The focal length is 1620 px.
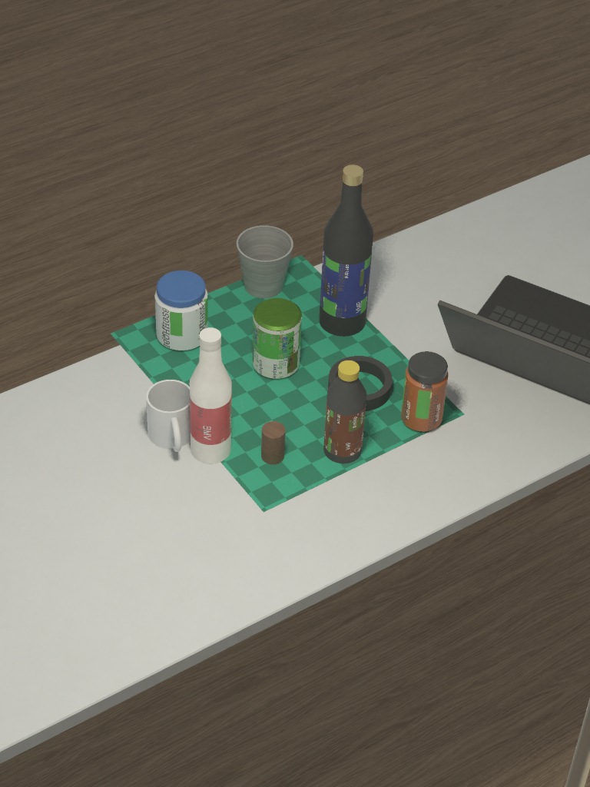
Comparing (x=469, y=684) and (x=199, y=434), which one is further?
(x=469, y=684)

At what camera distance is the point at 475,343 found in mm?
2503

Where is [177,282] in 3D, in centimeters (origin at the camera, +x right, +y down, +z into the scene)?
(-18.3, -17.2, 252.1)

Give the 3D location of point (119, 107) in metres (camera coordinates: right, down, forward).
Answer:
(-0.486, -0.793, 4.498)

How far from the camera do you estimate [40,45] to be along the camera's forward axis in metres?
4.701

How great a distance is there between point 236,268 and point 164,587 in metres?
1.888

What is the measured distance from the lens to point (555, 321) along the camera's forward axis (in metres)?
2.627

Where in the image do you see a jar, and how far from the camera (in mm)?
(180, 310), 2502 mm

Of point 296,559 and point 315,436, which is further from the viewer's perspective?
point 315,436

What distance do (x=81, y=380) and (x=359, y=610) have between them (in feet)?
3.324

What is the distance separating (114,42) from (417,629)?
2232 mm

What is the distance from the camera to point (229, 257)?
4.057 meters

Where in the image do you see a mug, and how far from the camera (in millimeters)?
(169,414), 2365 millimeters

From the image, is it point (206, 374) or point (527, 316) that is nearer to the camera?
point (206, 374)

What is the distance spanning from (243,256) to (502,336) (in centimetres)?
45.5

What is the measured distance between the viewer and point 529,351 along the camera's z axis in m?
2.410

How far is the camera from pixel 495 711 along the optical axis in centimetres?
312.8

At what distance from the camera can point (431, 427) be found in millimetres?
2448

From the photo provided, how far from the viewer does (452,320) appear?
2448 millimetres
